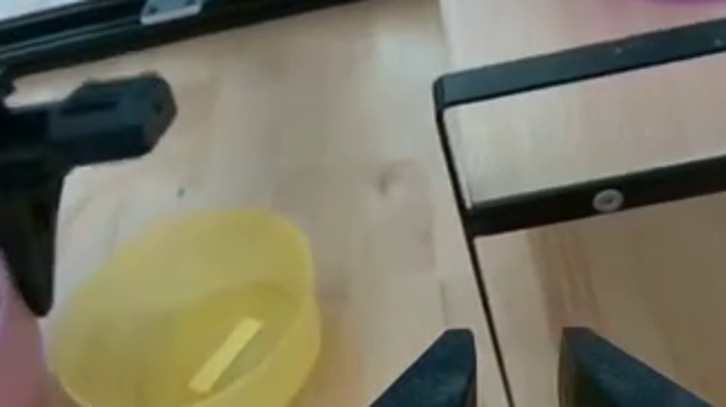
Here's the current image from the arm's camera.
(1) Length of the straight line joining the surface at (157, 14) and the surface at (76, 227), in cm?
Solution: 21.4 cm
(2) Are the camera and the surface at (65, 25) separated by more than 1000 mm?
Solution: no
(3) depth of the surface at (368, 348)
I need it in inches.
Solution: 13.2 in
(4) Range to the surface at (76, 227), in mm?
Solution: 464 mm
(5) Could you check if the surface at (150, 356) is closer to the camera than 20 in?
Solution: yes
